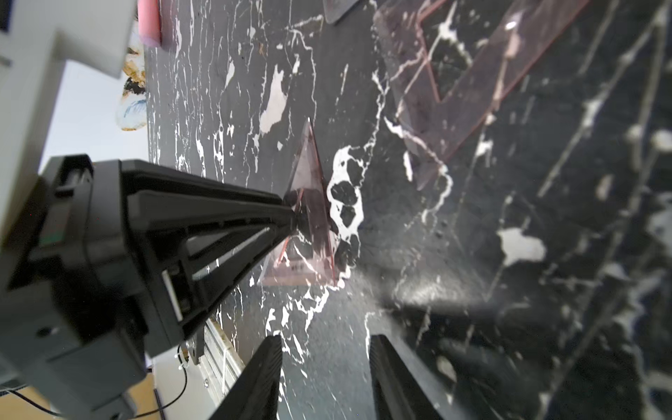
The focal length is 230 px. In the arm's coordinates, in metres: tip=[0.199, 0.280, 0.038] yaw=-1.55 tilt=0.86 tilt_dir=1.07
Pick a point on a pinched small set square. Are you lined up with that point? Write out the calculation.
Pinched small set square: at (312, 225)
Where the gripper would land if lowered straight down: (368, 321)
Gap right in the picture: about -0.039 m
Gap up in the picture: about 0.041 m
Picture right, in the arm's axes = (cos(yaw), sin(yaw)) = (cos(-1.55), sin(-1.55)) = (0.021, -1.000)
Picture up, in the arm's axes = (-sin(yaw), cos(yaw)) = (1.000, 0.021)
Move = gap right * picture right + gap up * picture up = -0.039 * (0.021, -1.000) + 0.041 * (1.000, 0.021) = (0.040, 0.040) m
Target = tip + move = (0.199, 0.280) + (0.040, 0.040) = (0.239, 0.320) m
Length of the move = sqrt(0.040^2 + 0.040^2) = 0.057 m
Lined up (within 0.02 m)? 0.057 >= 0.02, so no
